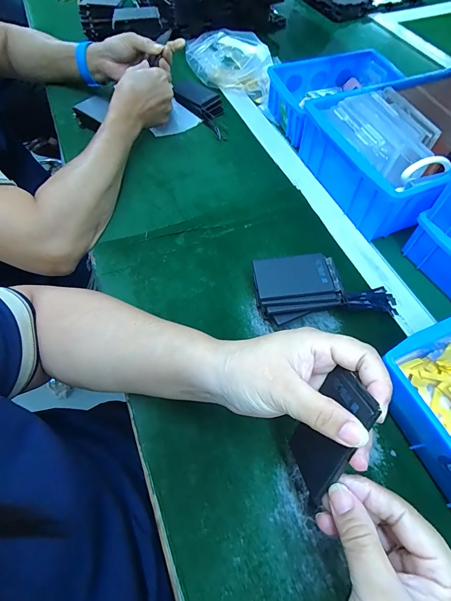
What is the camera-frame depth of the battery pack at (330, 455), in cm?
20.9
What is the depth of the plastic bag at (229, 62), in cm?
57.4
